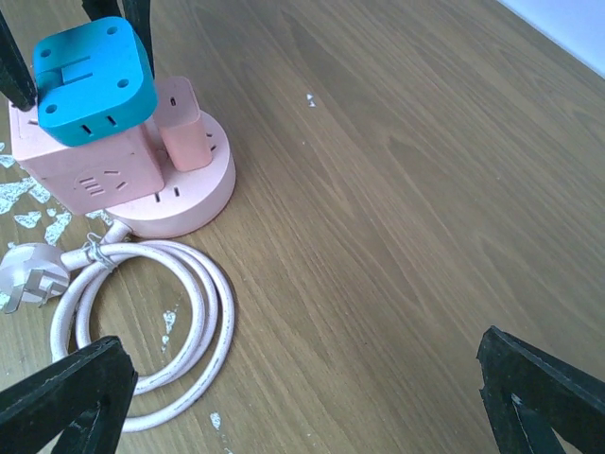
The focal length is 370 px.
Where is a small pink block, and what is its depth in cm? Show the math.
Pixel: (177, 117)
Edge pixels: (165, 80), (195, 168)
Size in the image = sqrt((195 - 165)^2 + (168 - 80)^2) = 93 px
Physical size ≈ 5.7 cm
Depth = focal length * physical size / size in the image = 370 * 5.7 / 93 = 22.7 cm
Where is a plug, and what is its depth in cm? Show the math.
Pixel: (34, 274)
Edge pixels: (24, 244), (39, 304)
Size in the image = sqrt((39 - 24)^2 + (304 - 244)^2) = 62 px
Physical size ≈ 3.8 cm
Depth = focal length * physical size / size in the image = 370 * 3.8 / 62 = 22.7 cm
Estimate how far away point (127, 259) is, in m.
0.25
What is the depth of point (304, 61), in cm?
34.9
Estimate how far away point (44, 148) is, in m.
0.18
